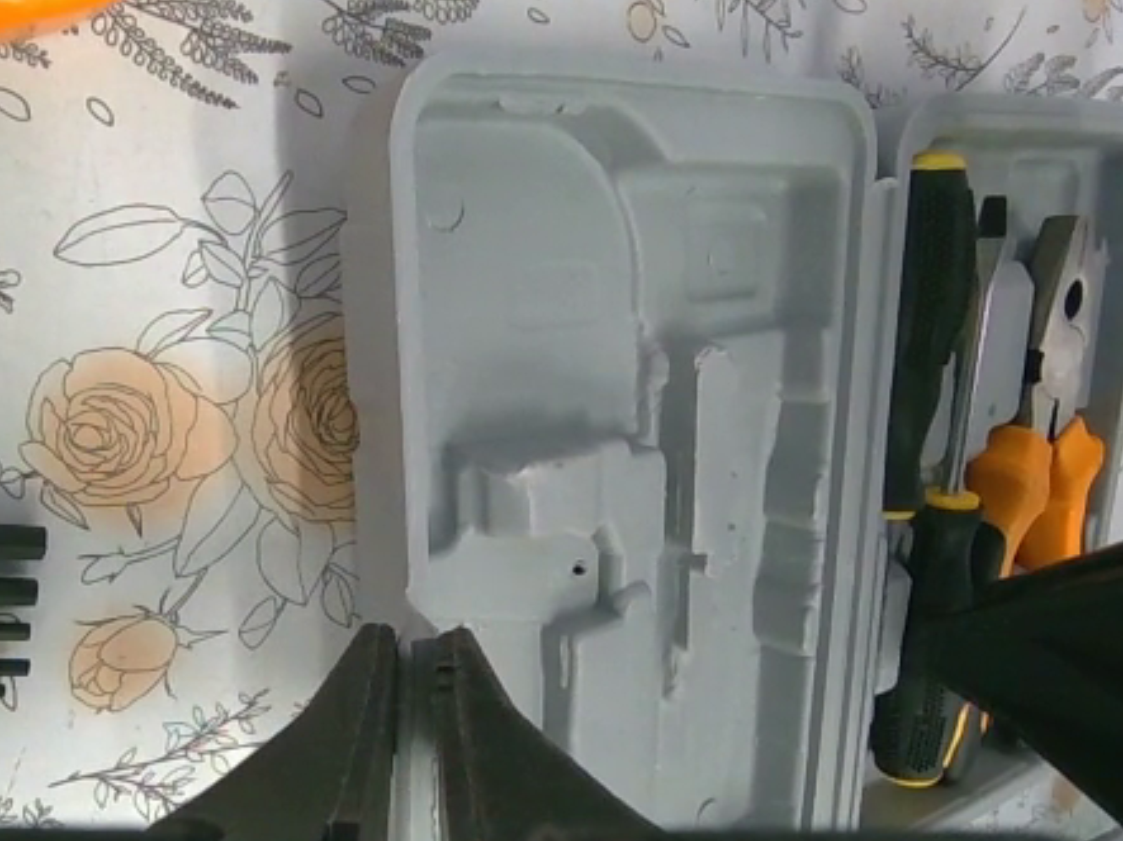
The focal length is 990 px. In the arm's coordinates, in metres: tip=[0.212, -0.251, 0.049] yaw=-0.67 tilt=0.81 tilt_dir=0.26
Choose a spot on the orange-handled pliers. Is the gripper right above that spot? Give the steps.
Orange-handled pliers: at (1035, 469)
Going straight down, the gripper lands at: (298, 580)
Offset right in the picture ≈ 0.202 m
Offset up in the picture ≈ 0.004 m
Picture right, in the arm's axes = (cos(yaw), sin(yaw)) = (cos(-0.67), sin(-0.67)) = (0.784, -0.621)
Picture up, in the arm's axes = (-sin(yaw), cos(yaw)) = (0.621, 0.784)
Move = offset right × picture right + offset up × picture up = 0.202 × (0.784, -0.621) + 0.004 × (0.621, 0.784) = (0.161, -0.122) m
New position = tip + move = (0.212, -0.251) + (0.161, -0.122) = (0.373, -0.373) m
Distance to move = √(0.161² + (-0.122)²) = 0.202 m
Lined up (within 0.02 m)? 0.202 ≥ 0.02, so no
